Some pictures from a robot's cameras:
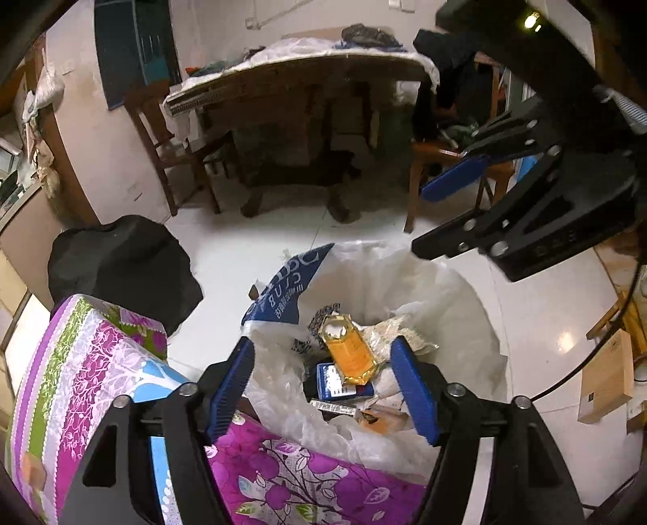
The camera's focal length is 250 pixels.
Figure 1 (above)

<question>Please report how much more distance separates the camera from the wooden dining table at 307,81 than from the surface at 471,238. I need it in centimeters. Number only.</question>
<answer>37.6</answer>
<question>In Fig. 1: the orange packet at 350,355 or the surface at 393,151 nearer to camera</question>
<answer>orange packet at 350,355</answer>
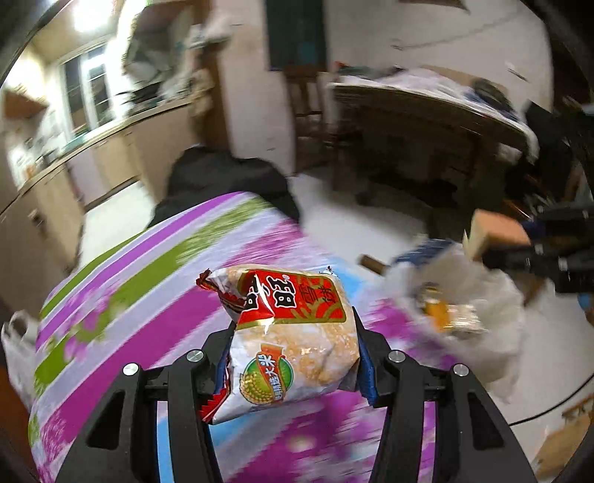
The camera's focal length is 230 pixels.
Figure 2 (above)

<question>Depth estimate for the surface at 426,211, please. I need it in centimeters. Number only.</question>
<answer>106.8</answer>
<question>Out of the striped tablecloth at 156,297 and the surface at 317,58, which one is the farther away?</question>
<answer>surface at 317,58</answer>
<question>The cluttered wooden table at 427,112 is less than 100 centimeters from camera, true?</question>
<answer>yes</answer>
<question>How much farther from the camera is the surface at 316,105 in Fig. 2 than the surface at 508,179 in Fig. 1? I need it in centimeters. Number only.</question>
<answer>91.4</answer>
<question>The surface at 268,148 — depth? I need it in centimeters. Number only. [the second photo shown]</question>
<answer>151.6</answer>
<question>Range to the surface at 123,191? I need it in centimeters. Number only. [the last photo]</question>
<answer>211.7</answer>
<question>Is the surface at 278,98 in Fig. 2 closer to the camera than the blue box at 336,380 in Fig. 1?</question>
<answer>no</answer>
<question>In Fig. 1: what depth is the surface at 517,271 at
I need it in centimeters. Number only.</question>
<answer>7.3</answer>
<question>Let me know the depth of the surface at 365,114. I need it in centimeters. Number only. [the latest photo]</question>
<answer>85.9</answer>
